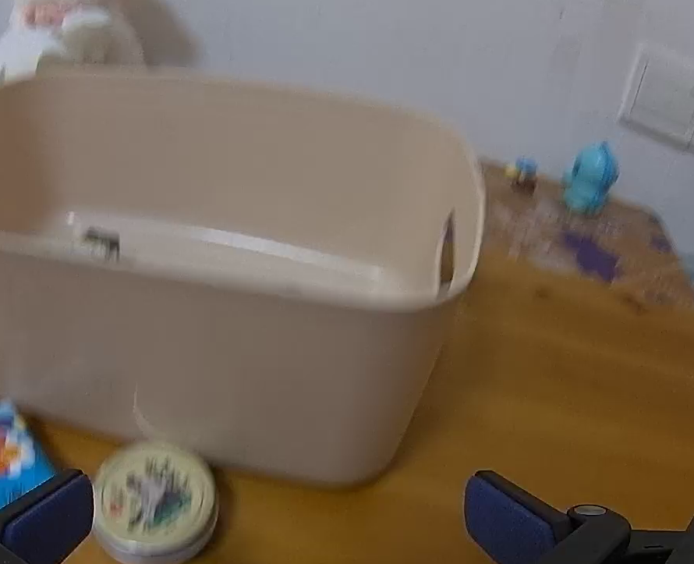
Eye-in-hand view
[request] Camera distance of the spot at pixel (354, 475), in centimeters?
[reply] 24.0 cm
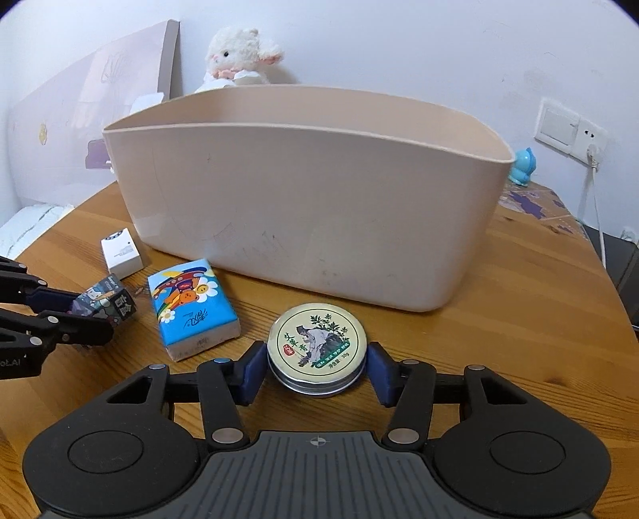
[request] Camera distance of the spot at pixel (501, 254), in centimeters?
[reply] 26.4 cm
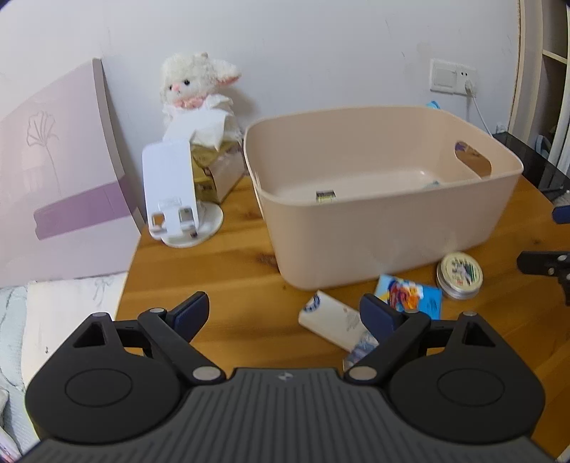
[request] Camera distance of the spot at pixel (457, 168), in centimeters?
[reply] 32.2 cm
